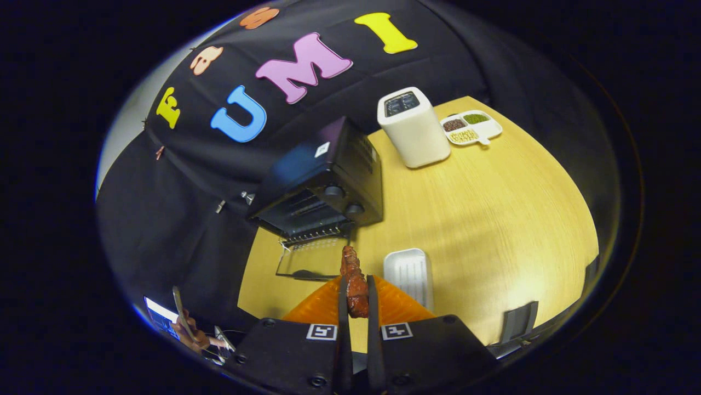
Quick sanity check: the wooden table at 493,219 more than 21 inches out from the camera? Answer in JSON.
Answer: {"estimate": false}
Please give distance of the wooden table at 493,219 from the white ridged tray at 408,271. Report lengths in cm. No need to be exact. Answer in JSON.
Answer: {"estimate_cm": 18}
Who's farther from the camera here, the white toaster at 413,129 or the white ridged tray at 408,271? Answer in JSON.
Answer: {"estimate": "white toaster"}
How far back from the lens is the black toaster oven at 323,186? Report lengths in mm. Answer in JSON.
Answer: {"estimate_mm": 293}
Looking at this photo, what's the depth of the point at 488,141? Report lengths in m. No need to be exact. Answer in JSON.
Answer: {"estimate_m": 0.30}
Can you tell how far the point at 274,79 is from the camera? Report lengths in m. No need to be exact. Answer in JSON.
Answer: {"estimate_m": 0.51}
